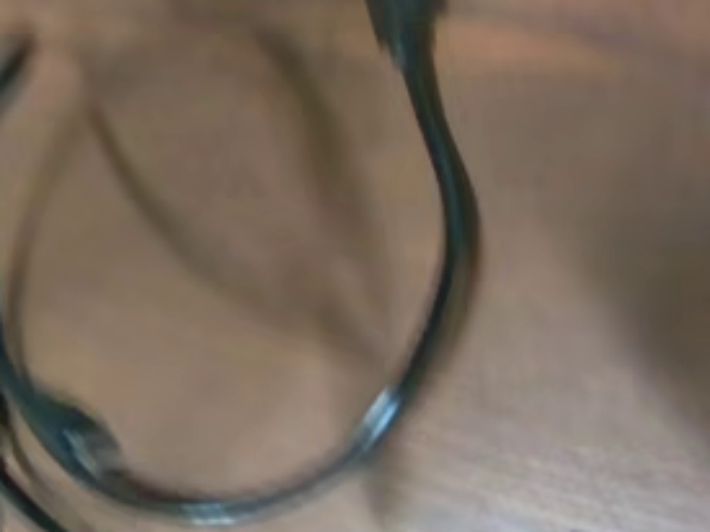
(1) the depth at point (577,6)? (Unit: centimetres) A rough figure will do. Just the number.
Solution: 20
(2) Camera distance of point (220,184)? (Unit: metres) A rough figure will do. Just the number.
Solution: 0.24
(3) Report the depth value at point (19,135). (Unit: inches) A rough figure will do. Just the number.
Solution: 12
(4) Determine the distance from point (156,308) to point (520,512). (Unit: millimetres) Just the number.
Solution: 121
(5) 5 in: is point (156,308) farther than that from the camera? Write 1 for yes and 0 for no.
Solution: 1
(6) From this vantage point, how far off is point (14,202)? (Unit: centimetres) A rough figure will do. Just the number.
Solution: 29
